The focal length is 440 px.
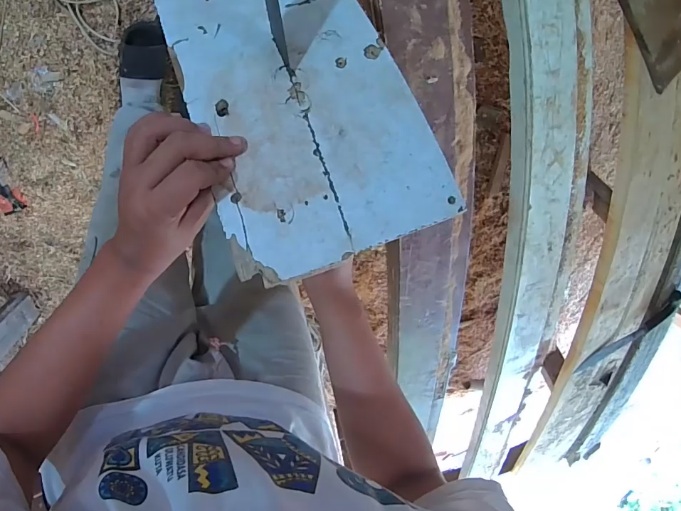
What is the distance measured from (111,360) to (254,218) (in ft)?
0.872

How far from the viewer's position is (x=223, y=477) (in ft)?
0.786

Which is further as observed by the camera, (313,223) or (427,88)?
(427,88)

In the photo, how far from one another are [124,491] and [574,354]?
1.040m

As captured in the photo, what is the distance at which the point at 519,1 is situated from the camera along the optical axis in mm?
466

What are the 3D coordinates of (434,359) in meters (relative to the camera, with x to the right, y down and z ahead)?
(0.184, 0.196, 0.810)

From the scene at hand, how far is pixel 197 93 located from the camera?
34.1 centimetres

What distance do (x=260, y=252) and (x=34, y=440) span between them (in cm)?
27.2

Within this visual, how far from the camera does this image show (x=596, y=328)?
903mm

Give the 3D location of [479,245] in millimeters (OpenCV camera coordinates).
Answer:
(392, -23, 1184)

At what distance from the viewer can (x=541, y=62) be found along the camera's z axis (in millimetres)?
514

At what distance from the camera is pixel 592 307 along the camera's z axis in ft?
2.844

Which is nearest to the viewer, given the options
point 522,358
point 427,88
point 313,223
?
point 313,223

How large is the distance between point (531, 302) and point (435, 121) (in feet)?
1.461

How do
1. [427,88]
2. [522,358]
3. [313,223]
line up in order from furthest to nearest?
[522,358] > [427,88] > [313,223]

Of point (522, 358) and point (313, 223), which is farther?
point (522, 358)

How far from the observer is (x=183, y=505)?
211mm

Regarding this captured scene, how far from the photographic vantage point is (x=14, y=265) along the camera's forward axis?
1.174 metres

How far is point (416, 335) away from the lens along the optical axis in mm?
754

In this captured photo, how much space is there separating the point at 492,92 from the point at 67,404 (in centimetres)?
101.4

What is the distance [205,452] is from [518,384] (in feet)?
2.901

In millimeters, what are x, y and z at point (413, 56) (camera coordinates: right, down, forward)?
(92, -224, 463)
